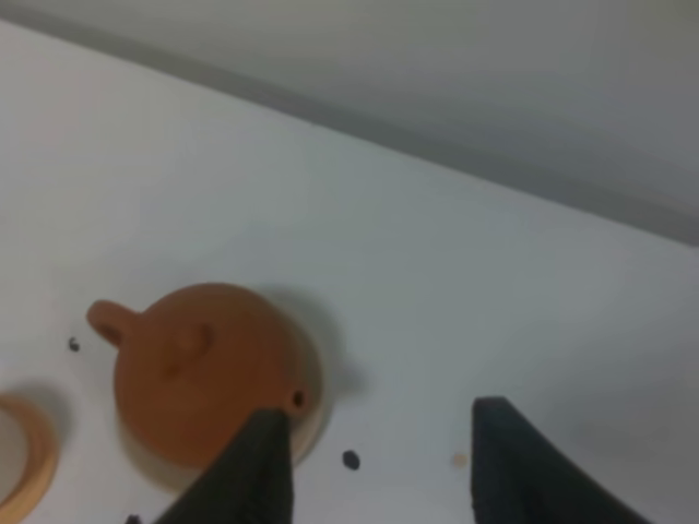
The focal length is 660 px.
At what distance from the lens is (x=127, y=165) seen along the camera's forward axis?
16.97 inches

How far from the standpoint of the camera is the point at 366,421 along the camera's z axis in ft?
1.135

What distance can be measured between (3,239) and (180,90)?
0.496ft

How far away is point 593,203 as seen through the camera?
454 mm

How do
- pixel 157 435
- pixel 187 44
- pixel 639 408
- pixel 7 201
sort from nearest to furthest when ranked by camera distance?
1. pixel 157 435
2. pixel 639 408
3. pixel 7 201
4. pixel 187 44

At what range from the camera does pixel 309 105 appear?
496mm

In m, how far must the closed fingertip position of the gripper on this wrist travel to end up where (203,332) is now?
0.192

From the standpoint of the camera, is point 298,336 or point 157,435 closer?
point 157,435

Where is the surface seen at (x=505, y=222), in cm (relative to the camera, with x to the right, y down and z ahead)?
(9.3, -2.5, 40.5)

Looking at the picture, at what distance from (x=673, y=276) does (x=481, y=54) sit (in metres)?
0.174

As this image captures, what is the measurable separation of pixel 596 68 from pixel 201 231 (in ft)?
0.821

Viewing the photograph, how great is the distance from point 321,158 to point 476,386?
0.579 feet

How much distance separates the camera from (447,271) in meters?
0.389

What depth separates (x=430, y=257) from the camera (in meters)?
0.394

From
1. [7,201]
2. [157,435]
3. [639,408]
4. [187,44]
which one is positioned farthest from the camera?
[187,44]

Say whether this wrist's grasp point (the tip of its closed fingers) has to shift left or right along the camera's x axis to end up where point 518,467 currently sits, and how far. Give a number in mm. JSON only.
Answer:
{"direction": "right", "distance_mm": 20}

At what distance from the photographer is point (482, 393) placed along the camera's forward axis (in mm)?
353

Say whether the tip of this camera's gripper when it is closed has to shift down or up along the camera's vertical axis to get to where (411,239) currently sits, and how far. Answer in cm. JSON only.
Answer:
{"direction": "up", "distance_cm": 4.4}

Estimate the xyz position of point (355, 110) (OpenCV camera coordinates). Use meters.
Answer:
(0.002, -0.111, 0.484)

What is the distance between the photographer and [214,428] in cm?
28.9

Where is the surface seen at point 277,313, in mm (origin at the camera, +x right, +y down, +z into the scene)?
(-38, 26, 341)

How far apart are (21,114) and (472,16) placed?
0.996 feet

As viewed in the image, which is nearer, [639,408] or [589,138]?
[639,408]

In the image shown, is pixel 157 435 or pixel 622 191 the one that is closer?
pixel 157 435

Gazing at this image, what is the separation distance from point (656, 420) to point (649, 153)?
0.167 m

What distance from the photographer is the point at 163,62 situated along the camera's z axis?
0.518 metres

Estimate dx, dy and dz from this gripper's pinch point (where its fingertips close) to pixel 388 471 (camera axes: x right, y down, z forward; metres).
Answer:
(0.016, 0.074, 0.214)
